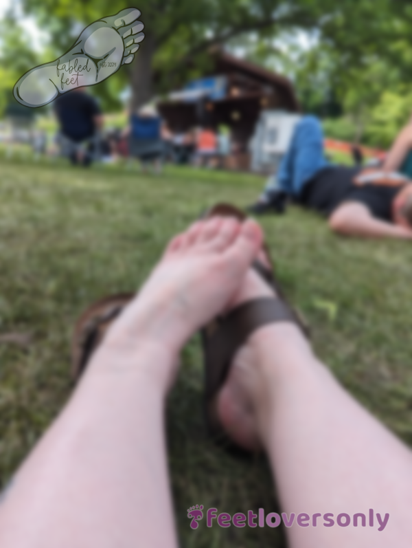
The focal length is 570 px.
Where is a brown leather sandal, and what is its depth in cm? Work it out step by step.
Location: (238, 329)
Edges: (211, 434), (244, 214)
Size in pixels = sqrt((244 - 211)^2 + (434 - 214)^2) = 222 px
Actual size ≈ 22.0 cm
Distance from the camera = focal length * actual size / size in pixels = 570 * 22.0 / 222 = 56.5 cm
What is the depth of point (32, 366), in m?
0.559
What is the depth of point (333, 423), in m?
0.416
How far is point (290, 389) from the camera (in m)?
0.454
